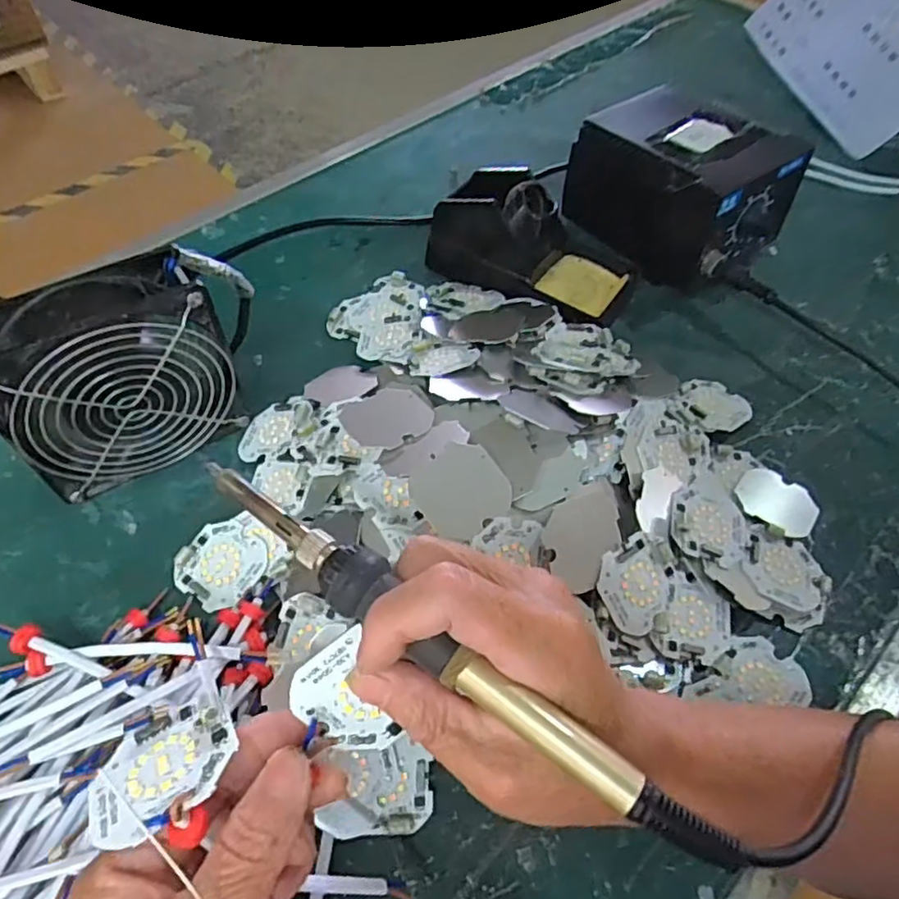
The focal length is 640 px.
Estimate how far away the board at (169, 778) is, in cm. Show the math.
Opposite edges: (86, 830), (235, 730)
Physical size ≈ 5.9 cm
Apparent size = √((235 − 86)² + (830 − 730)²) = 179 px
Depth = focal length × physical size ÷ apparent size = 640 × 5.9 ÷ 179 = 21.1 cm
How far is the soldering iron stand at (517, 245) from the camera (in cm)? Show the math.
Opposite edges: (433, 209), (634, 277)
Physical size ≈ 15.9 cm
Apparent size = √((634 − 433)² + (277 − 209)²) = 212 px
Depth = focal length × physical size ÷ apparent size = 640 × 15.9 ÷ 212 = 48.0 cm
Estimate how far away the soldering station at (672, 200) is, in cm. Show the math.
Opposite edges: (572, 146), (780, 230)
Physical size ≈ 17.9 cm
Apparent size = √((780 − 572)² + (230 − 146)²) = 224 px
Depth = focal length × physical size ÷ apparent size = 640 × 17.9 ÷ 224 = 51.1 cm
